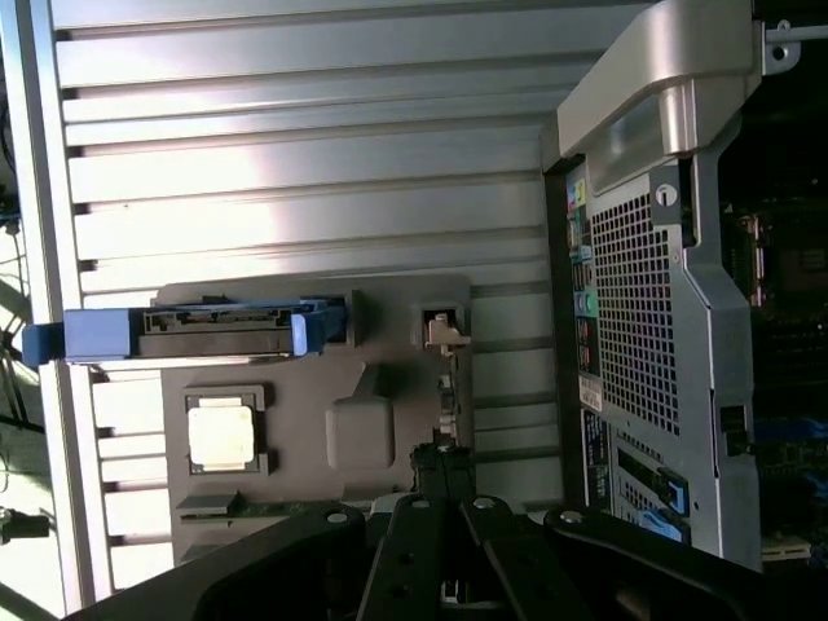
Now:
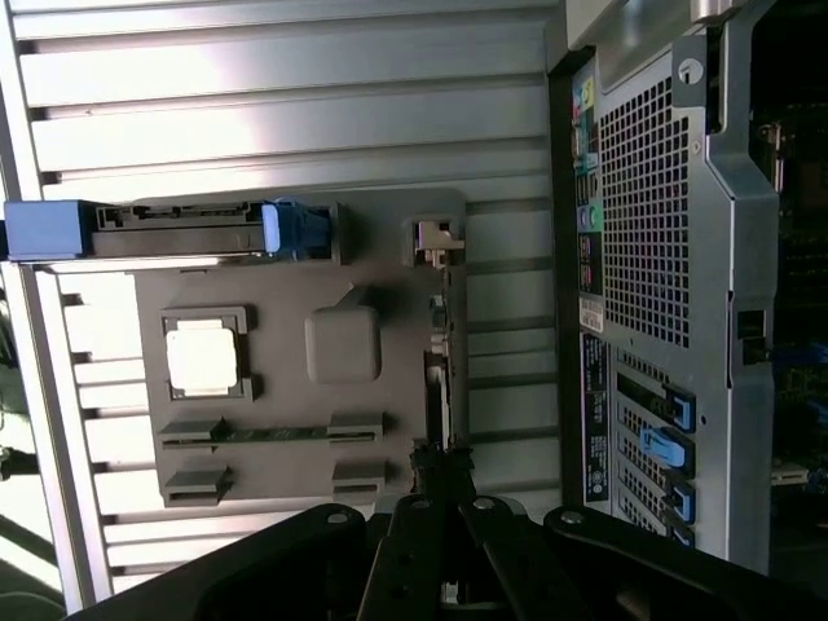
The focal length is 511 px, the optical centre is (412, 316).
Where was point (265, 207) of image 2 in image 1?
[294, 316]
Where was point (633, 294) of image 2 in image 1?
[627, 379]
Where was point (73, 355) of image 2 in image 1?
[97, 430]
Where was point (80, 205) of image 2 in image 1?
[130, 312]
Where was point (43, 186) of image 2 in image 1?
[80, 273]
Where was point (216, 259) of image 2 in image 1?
[248, 359]
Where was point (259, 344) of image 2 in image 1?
[275, 420]
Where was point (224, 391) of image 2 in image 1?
[241, 466]
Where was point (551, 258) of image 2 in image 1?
[552, 338]
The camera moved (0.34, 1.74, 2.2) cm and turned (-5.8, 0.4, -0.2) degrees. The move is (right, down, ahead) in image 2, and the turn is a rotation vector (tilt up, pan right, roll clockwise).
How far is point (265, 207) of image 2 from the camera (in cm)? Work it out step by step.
Match in image 1: (294, 316)
Lens distortion: small
Corrected for the turn = (294, 316) rotated by (5.8, -0.4, 0.2) degrees = (290, 264)
Disparity in y = 264 − 207 = 57 px
Pixels from centre = 264 − 316 = -52 px
Depth = (focal length × move down − pixels from centre × move ahead) / disparity = (511 × 1.74 − (-52) × 2.2) / 57 = (889.14 − (-114.4)) / 57 = 1003.54 / 57 = 17.6 cm
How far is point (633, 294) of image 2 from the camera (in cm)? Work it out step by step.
Match in image 1: (627, 379)
Lens distortion: small
Corrected for the turn = (627, 379) rotated by (5.8, -0.4, 0.2) degrees = (621, 328)
Disparity in y = 328 − 294 = 34 px
Pixels from centre = 328 − 316 = 12 px
Depth = (focal length × move down − pixels from centre × move ahead) / disparity = (511 × 1.74 − 12 × 2.2) / 34 = (889.14 − 26.4) / 34 = 862.74 / 34 = 25.4 cm
